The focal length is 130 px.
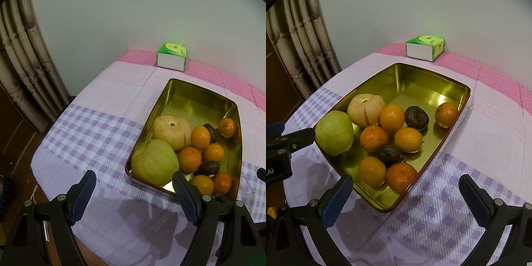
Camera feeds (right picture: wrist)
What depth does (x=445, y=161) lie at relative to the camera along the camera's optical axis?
172 millimetres

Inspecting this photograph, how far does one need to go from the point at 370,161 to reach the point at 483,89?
1.002ft

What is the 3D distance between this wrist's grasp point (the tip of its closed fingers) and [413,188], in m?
0.04

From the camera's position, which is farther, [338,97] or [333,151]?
[338,97]

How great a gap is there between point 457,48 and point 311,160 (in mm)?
547

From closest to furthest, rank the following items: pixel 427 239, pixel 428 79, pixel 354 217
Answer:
pixel 427 239 < pixel 354 217 < pixel 428 79

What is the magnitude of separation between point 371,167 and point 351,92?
0.460 feet

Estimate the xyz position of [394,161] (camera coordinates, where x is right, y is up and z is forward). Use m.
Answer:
(-0.006, -0.035, 0.154)

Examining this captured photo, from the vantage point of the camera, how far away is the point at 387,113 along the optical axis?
177 millimetres

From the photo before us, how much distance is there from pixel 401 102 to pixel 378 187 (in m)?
0.16

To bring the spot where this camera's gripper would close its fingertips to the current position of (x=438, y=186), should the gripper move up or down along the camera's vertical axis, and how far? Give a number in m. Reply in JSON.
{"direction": "down", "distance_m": 0.029}

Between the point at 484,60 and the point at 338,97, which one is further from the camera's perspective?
the point at 484,60

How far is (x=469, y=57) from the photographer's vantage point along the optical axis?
34.7 centimetres

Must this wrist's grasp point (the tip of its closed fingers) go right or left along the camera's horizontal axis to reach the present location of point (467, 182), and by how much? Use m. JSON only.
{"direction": "right", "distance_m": 0.046}

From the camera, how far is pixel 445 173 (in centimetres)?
16.2

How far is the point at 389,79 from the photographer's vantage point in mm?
271

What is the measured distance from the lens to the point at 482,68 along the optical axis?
0.31 meters

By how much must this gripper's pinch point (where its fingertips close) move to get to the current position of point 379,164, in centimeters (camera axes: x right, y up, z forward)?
(-3.2, 0.3, 2.4)

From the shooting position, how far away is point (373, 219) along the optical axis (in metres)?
0.14

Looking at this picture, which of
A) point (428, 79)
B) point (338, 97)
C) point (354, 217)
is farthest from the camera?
point (338, 97)

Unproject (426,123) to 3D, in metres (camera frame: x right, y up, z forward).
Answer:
(0.042, 0.015, 0.193)

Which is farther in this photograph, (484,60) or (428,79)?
(484,60)

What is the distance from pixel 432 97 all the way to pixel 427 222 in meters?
0.23

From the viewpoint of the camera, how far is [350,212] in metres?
0.14

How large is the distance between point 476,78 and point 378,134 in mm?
314

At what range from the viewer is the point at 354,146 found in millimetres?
202

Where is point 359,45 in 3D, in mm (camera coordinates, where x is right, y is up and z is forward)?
(-252, 545, 617)
